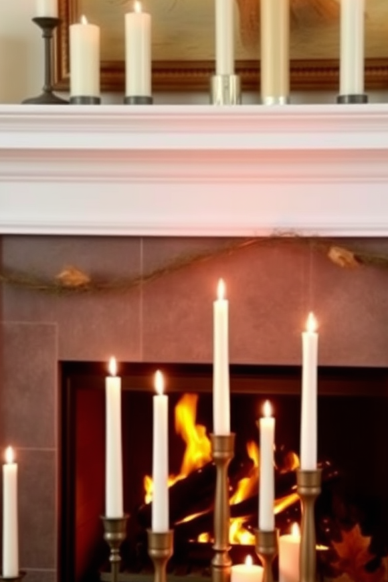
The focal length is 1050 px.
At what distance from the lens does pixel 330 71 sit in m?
2.11

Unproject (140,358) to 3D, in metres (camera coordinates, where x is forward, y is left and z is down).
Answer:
(2.11, 0.11, 0.14)

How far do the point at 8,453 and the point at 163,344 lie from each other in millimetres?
577

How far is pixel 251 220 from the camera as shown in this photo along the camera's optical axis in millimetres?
2022

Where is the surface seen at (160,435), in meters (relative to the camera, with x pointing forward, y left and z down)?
(1.51, 0.05, 0.21)

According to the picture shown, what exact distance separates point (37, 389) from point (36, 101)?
22.7 inches

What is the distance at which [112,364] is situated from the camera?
153 cm

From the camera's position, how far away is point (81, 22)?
6.91 ft

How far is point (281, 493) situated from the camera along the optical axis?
7.39ft

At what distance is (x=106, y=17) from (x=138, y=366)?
2.32 feet

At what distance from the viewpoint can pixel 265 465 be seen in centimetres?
153

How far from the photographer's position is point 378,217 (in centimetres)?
200

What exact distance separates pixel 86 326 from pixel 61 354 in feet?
0.25

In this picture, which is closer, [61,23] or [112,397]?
[112,397]

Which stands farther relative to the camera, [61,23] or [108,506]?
[61,23]

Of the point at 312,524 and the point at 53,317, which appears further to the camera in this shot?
the point at 53,317

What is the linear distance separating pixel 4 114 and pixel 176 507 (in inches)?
36.5

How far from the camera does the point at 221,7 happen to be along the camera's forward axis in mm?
1961

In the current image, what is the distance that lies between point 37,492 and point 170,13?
1.01 metres

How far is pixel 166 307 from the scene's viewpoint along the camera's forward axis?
2.09m

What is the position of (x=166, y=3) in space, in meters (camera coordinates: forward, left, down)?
(2.13, 0.06, -0.57)
